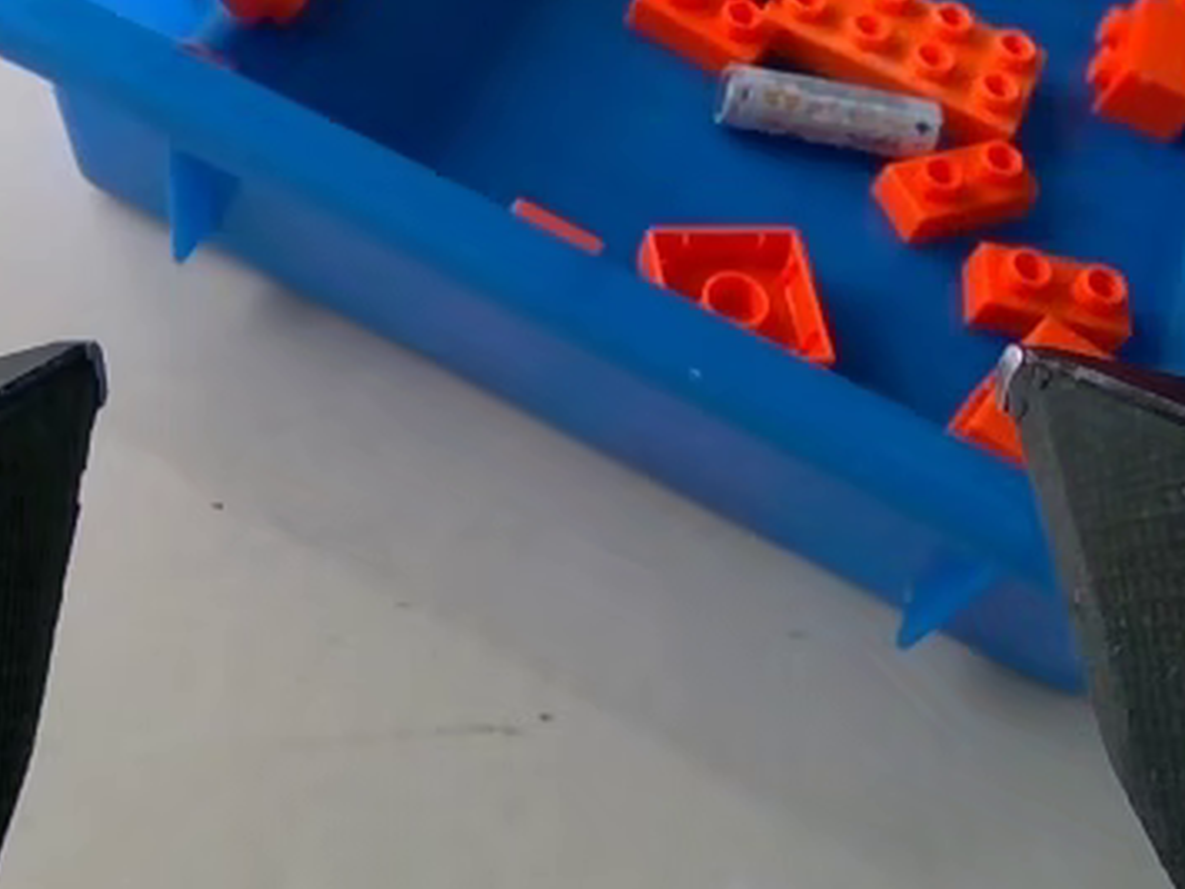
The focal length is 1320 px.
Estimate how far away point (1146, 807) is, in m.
0.081
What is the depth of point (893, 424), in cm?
18.0
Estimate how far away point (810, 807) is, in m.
0.202
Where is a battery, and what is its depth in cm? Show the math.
Location: (763, 101)
Opposite edges: (721, 92), (937, 133)
Apparent span = sqrt((937 - 721)^2 + (133 - 92)^2) = 220 px
Actual span ≈ 4.5 cm
Distance = focal length * actual span / apparent span = 1320 * 4.5 / 220 = 27.0 cm
